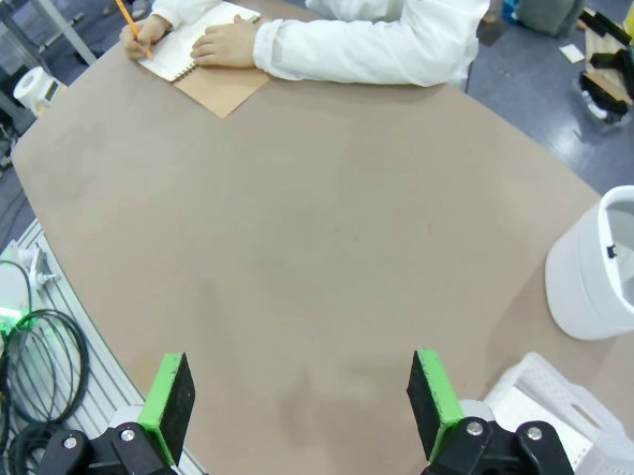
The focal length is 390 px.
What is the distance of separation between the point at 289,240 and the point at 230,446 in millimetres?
252

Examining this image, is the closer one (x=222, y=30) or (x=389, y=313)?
(x=389, y=313)

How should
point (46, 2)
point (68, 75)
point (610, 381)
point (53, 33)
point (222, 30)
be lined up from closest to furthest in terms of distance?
point (610, 381), point (222, 30), point (46, 2), point (68, 75), point (53, 33)

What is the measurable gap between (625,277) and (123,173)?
0.69 m

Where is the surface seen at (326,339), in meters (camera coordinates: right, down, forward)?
(0.011, 0.112, 0.420)

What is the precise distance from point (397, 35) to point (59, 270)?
0.75m

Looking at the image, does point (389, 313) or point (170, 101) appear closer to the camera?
point (389, 313)

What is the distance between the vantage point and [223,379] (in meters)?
0.42

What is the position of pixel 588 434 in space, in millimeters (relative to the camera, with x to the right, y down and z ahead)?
(309, 218, 323)

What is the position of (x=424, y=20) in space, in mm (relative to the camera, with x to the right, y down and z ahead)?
(147, -296, 464)

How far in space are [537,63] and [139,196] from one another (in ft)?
6.38

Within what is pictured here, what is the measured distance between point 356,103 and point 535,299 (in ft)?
1.16

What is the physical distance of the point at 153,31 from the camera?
2.011ft

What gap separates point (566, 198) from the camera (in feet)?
1.45

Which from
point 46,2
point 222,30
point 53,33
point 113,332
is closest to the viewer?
point 113,332

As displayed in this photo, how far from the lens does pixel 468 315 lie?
16.09 inches

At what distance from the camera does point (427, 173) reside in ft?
1.57

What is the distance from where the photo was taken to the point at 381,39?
484mm

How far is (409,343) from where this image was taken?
0.41 metres

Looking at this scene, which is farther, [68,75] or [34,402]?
[68,75]

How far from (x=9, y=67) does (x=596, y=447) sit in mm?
3203

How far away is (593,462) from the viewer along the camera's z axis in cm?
31.8

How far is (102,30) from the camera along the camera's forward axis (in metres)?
2.25
